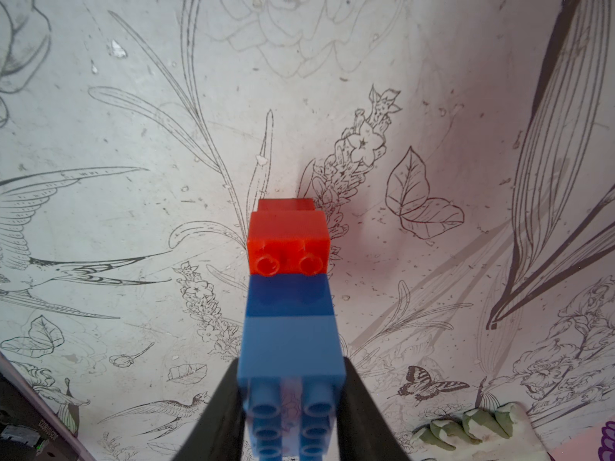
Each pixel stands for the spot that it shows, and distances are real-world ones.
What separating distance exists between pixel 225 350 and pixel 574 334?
32.3 cm

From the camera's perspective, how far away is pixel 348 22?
10.9 centimetres

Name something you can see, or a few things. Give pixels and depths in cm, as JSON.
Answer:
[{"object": "longer blue brick", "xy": [290, 344], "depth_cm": 8.5}, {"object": "red brick", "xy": [288, 239], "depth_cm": 10.0}]

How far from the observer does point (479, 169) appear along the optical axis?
15.4 cm

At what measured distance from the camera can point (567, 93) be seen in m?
0.14

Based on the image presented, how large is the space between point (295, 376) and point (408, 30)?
133 millimetres

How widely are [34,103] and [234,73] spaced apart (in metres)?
0.10

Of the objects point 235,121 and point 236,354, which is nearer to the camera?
point 235,121

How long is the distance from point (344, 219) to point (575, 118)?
0.13 m

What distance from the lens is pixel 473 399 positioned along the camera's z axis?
32.7 cm

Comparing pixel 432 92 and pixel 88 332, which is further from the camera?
pixel 88 332

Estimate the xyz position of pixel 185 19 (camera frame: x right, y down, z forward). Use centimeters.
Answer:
(-5.0, -8.0, 10.1)

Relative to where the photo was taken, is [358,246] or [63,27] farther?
[358,246]

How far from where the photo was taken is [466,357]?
0.27m

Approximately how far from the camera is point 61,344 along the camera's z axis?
20.7cm

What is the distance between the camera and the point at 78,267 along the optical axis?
6.46 inches

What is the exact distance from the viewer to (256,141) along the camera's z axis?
13.1 centimetres

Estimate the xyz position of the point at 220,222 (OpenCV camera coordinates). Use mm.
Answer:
(-54, -5, 156)
